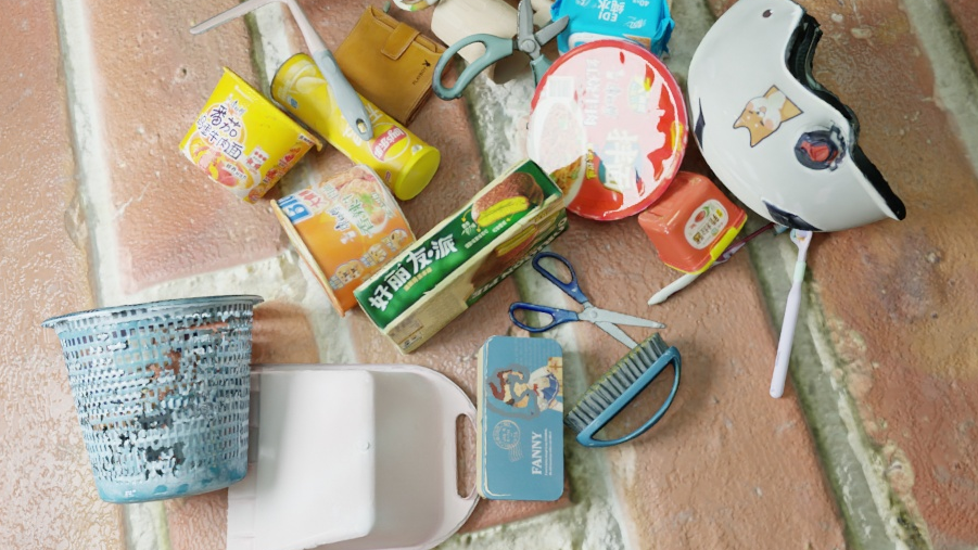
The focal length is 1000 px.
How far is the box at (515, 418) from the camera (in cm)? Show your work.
Edges: (521, 337), (519, 500)
Real span parallel to the image plane ≈ 17.1 cm
Apparent span = √((521 − 519)² + (500 − 337)²) = 163 px
Depth = focal length × real span / apparent span = 1000 × 17.1 / 163 = 104.9 cm
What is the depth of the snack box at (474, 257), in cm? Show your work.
Edges: (375, 326), (555, 183)
Real span parallel to the image plane ≈ 24.9 cm
Apparent span = √((555 − 375)² + (326 − 183)²) = 230 px
Depth = focal length × real span / apparent span = 1000 × 24.9 / 230 = 108.3 cm
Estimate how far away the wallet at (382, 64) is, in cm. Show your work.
Edges: (350, 32), (432, 93)
Real span parallel to the image plane ≈ 12.4 cm
Apparent span = √((432 − 350)² + (93 − 32)²) = 102 px
Depth = focal length × real span / apparent span = 1000 × 12.4 / 102 = 121.6 cm
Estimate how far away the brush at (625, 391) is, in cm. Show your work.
Edges: (580, 444), (679, 352)
Real span parallel to the image plane ≈ 14.1 cm
Apparent span = √((679 − 580)² + (444 − 352)²) = 135 px
Depth = focal length × real span / apparent span = 1000 × 14.1 / 135 = 104.4 cm
